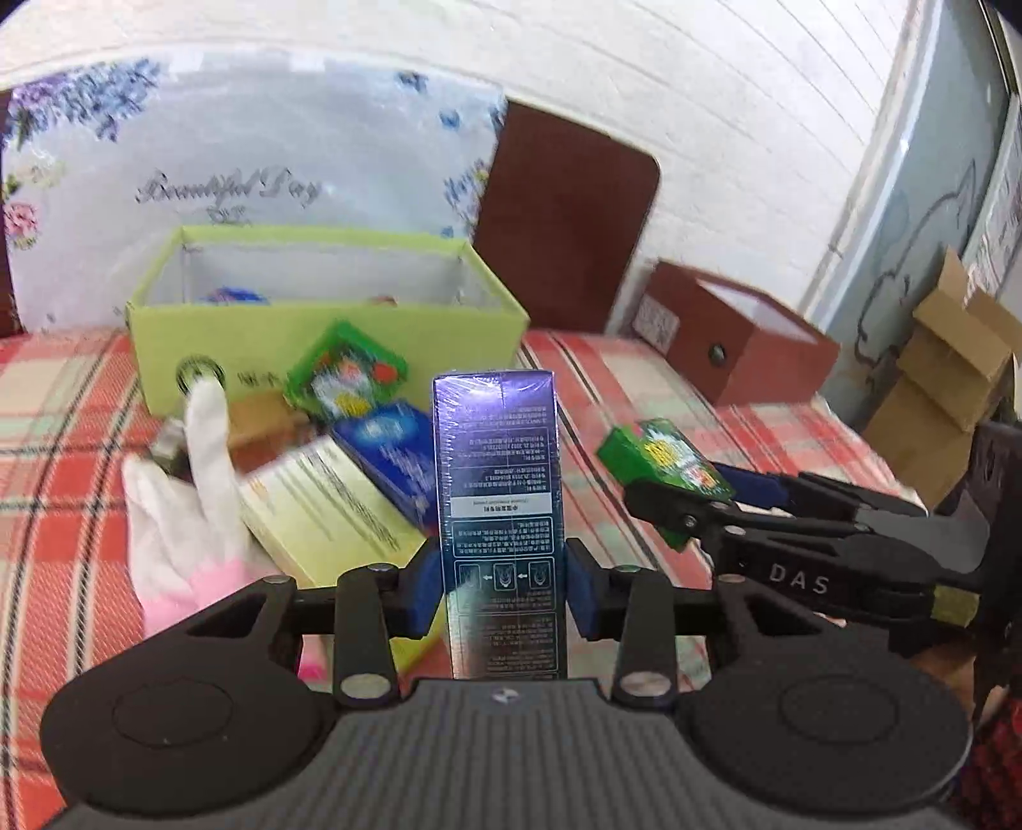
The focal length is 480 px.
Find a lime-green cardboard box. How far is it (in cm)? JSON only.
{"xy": [452, 318], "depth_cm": 31.1}
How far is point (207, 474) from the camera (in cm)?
21.5
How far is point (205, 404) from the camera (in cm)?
20.5
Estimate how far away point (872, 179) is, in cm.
58.5
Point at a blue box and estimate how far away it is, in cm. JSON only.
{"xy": [495, 422], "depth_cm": 13.9}
